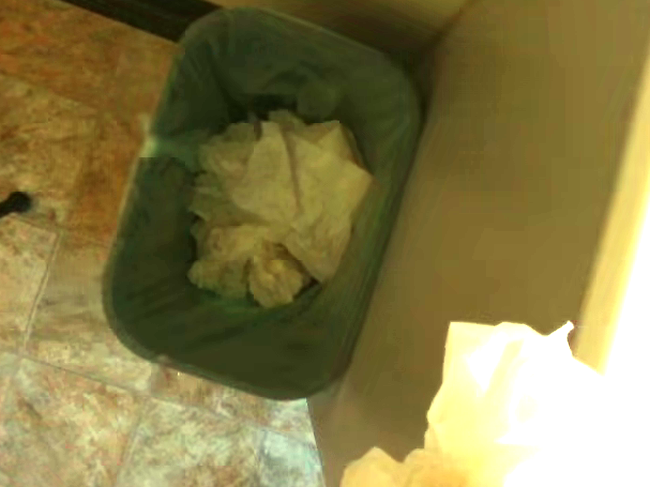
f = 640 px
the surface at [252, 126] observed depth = 30.5 inches
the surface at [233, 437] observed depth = 37.9 inches
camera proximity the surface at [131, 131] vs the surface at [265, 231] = the surface at [265, 231]
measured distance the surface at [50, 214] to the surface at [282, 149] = 15.6 inches
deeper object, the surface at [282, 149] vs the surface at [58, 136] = the surface at [58, 136]
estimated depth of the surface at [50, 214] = 37.0 inches
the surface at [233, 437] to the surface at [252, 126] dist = 18.6 inches
